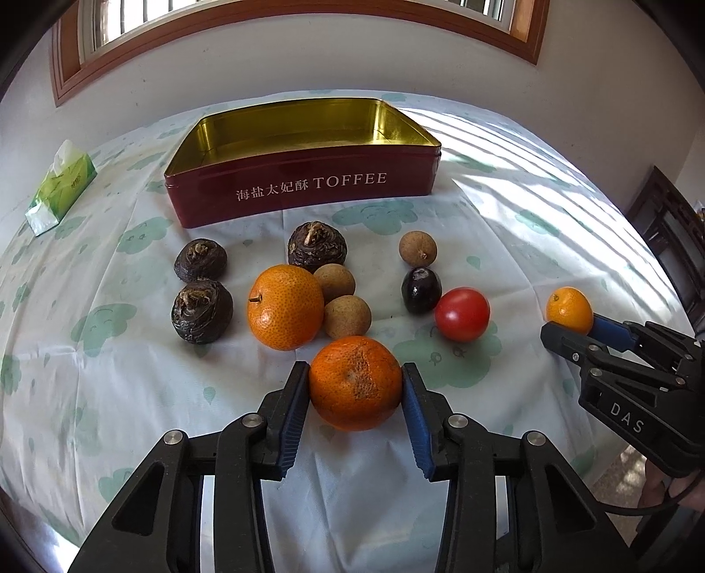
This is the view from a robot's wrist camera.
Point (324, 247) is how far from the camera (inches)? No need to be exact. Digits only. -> 6
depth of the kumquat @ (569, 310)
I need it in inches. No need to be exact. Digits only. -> 5
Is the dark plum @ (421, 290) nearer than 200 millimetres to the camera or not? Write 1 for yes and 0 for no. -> 1
